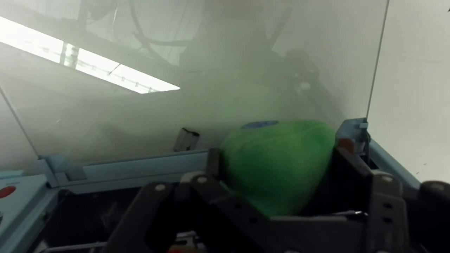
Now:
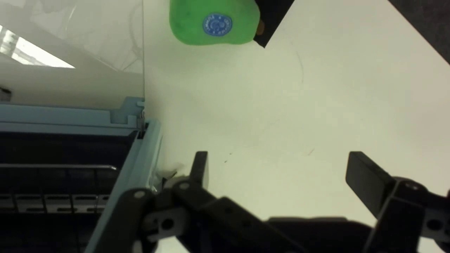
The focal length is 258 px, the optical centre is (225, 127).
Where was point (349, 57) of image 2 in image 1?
out of view
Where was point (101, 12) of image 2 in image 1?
[299, 32]
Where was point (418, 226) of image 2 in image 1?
on the gripper
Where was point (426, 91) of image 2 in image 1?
out of view
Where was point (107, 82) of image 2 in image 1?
[294, 108]
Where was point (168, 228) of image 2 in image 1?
on the gripper
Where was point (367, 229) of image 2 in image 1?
on the gripper
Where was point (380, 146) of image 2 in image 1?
out of view
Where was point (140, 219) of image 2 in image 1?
on the gripper
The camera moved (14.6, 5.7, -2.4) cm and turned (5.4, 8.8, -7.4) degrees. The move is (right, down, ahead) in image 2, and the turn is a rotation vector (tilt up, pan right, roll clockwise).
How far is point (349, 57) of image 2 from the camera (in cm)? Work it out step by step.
In image 1: out of view, so can't triangulate
Depth by eye ~ 28.0 cm
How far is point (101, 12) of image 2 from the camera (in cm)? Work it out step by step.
In image 1: (299, 32)
Lens distortion: small
Corrected for the turn = (299, 32) rotated by (-5.4, -8.8, 7.4) degrees = (266, 69)
Shift in x = 266 - 101 = 165 px
Pixels from centre = 266 - 225 = 41 px
Depth = (focal length * move right - pixels from centre * move ahead) / shift = (258 * 14.6 - 41 * (-2.4)) / 165 = (3766.8 - (-98.4)) / 165 = 3865.2 / 165 = 23.4 cm
